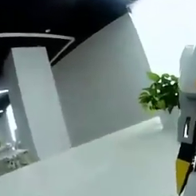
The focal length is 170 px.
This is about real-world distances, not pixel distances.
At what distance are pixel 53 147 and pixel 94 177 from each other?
2.340 metres

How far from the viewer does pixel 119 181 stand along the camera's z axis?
381 millimetres

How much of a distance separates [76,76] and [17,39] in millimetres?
1403

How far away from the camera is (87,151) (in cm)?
88.6

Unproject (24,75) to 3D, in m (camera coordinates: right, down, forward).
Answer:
(-1.185, -0.427, 2.589)

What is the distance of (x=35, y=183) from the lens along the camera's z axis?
1.636 feet

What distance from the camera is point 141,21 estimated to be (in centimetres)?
244.8

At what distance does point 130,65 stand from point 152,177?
245.5cm

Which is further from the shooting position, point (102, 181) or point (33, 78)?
point (33, 78)

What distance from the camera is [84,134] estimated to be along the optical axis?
3.450 meters

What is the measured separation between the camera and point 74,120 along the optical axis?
3.592 metres

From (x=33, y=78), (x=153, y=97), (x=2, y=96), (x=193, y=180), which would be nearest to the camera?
(x=193, y=180)

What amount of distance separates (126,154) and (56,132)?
90.15 inches

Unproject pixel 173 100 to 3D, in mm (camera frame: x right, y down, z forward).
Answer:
(442, -6, 928)

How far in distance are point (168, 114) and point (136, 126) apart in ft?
1.757

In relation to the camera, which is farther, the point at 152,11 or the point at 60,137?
the point at 60,137

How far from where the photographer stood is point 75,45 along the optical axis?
3.378 m

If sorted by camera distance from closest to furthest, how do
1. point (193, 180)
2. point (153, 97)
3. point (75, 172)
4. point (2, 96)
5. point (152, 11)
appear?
point (193, 180) < point (75, 172) < point (153, 97) < point (152, 11) < point (2, 96)

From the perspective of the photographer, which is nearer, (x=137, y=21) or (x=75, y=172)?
(x=75, y=172)

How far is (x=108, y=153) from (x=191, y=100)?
1.897 ft

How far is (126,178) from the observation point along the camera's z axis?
388 millimetres

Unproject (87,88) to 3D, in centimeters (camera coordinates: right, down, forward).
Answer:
(-20.4, -18.0, 328.2)

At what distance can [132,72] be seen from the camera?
2654 mm
